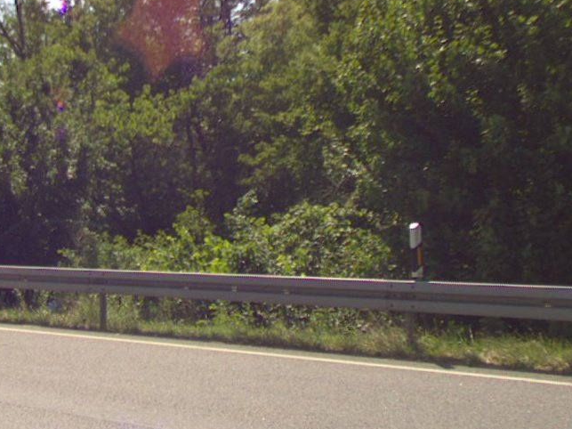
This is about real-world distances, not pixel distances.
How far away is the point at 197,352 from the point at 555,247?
15.8 ft

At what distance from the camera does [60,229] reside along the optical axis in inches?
680

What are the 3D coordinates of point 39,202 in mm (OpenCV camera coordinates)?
(-4897, -234, 17370)

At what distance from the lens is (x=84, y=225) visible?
16825mm

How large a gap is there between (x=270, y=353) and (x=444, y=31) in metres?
6.37

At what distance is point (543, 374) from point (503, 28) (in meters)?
6.39

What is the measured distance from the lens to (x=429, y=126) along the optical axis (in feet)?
42.6

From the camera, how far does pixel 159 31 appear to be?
30.8m

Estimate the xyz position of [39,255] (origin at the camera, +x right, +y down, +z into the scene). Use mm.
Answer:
(-4896, 823, 17369)

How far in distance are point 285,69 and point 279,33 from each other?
1326mm

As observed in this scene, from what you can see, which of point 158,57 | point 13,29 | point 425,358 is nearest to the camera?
point 425,358

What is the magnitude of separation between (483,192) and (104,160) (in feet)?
31.4

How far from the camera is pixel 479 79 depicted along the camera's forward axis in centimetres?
1369

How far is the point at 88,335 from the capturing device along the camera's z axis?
11.0m

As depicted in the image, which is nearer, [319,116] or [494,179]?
[494,179]

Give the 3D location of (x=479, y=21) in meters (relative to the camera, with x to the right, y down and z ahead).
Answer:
(2.73, -2.79, 14.45)

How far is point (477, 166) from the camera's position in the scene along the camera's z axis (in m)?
12.4

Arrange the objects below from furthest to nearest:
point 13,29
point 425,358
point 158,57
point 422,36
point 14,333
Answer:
point 13,29
point 158,57
point 422,36
point 14,333
point 425,358

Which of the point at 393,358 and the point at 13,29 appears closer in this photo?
the point at 393,358

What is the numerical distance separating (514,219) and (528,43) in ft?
7.24

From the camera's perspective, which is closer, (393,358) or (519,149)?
(393,358)

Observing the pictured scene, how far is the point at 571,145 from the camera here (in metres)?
12.3

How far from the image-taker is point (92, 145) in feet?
58.2
